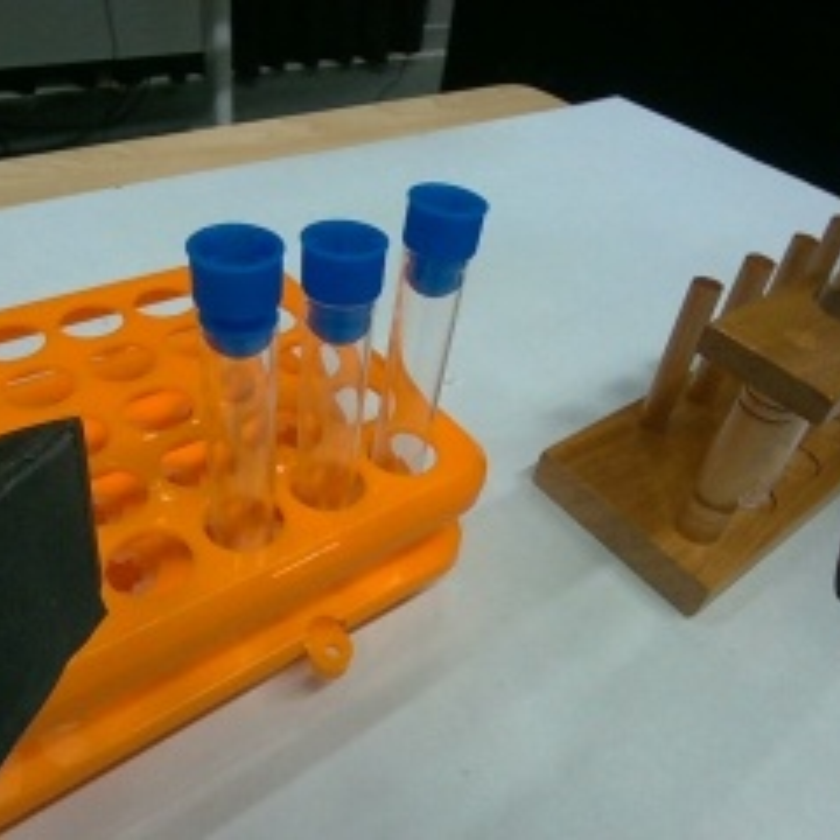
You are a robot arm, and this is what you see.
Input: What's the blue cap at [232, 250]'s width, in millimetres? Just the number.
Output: 14
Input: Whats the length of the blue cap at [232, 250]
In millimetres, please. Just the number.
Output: 22
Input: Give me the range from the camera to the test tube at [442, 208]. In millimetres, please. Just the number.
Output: 151
